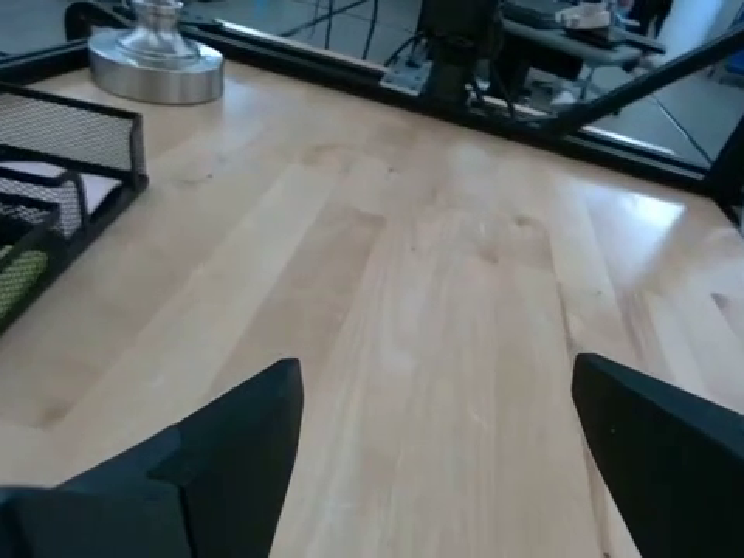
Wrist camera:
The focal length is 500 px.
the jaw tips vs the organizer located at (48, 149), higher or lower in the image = lower
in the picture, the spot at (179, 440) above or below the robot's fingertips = below
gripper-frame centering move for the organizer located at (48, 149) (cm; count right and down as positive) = [-23.9, -2.6]
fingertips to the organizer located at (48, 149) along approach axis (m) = 0.248
